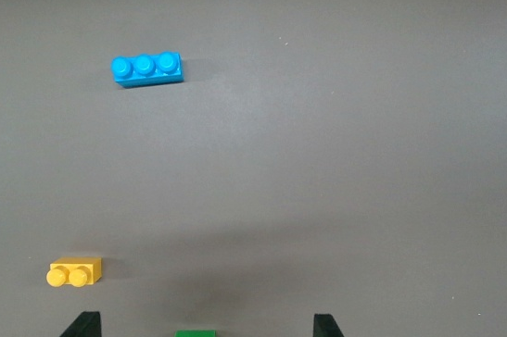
Q1. Suppose a robot must pull the yellow block near column 77, row 271, not push it, so it lines up with the image centre. Which side of the yellow block near column 77, row 271 should the gripper hold, left or right?
A1. right

Q2. If the image is revealed gradually from the bottom up, which of the yellow block near column 77, row 271 or the longer blue block near column 143, row 69 appears last?
A2. the longer blue block

Q3. From the camera's view, which side of the gripper, right or left, is the same side the longer blue block near column 143, row 69 is on?
A3. left

Q4. If the photo is revealed on screen with a downward wipe, which of the longer blue block near column 143, row 69 or the yellow block near column 77, row 271 shows up first?
A4. the longer blue block

Q5. Would shifting the gripper slightly leftward, as seen by the camera, bring it nearer to the yellow block near column 77, row 271?
A5. yes

